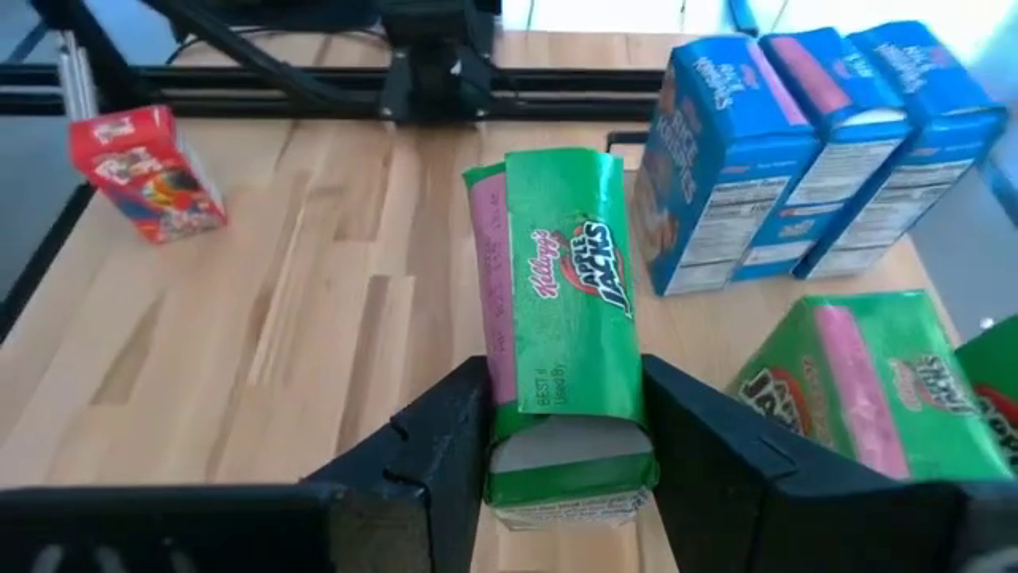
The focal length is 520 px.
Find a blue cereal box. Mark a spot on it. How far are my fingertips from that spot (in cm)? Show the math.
Where the fingertips would meet: at (568, 374), depth: about 10.9 cm
Blue cereal box: at (729, 150), depth: about 21.3 cm
Ahead = object depth - fingertip depth = 21.3 - 10.9 = 10.4 cm
Right of the fingertips: about 7.7 cm
Down from the fingertips: about -7.5 cm
Total distance = sqrt(ahead^2 + right^2 + down^2) = sqrt(10.4^2 + 7.7^2 + (-7.5)^2) = 15.0 cm
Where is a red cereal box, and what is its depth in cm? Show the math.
Location: (132, 156)
Opposite edges: (108, 115), (181, 236)
Span in the image = sqrt((181 - 108)^2 + (236 - 115)^2) = 141 px
Actual span: about 12.7 cm
Depth = focal length * actual span / span in the image = 520 * 12.7 / 141 = 46.8 cm
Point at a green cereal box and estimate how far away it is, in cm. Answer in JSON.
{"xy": [853, 376], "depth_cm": 15.7}
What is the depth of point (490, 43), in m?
0.661
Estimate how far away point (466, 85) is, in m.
0.594
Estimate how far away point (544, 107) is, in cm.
61.4
